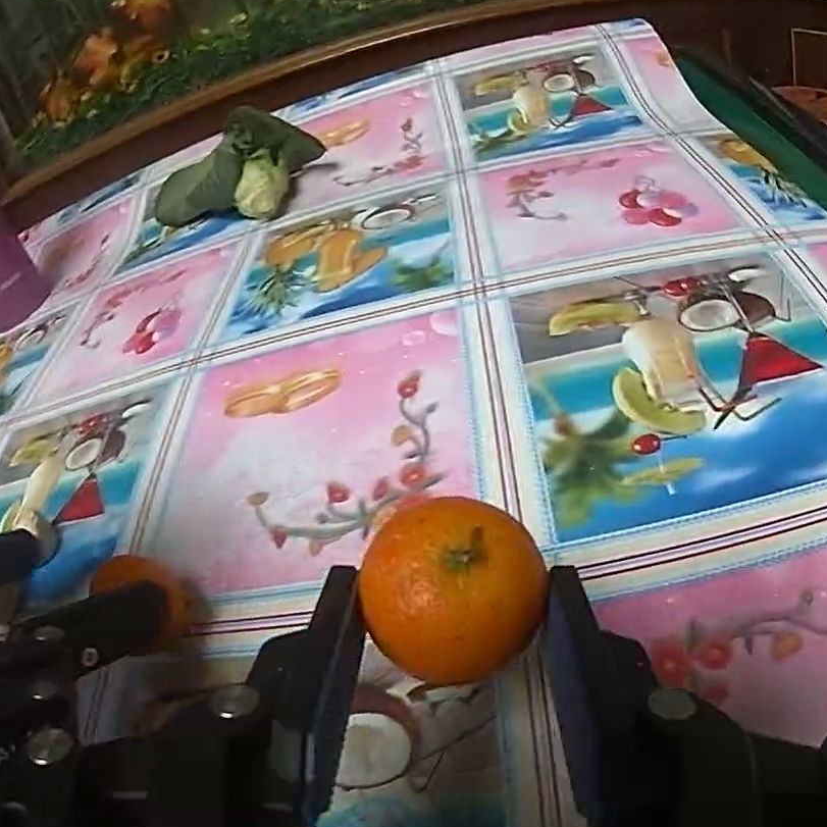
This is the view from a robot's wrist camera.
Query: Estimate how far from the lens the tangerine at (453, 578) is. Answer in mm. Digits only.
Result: 101
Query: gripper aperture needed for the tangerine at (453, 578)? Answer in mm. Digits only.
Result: 33
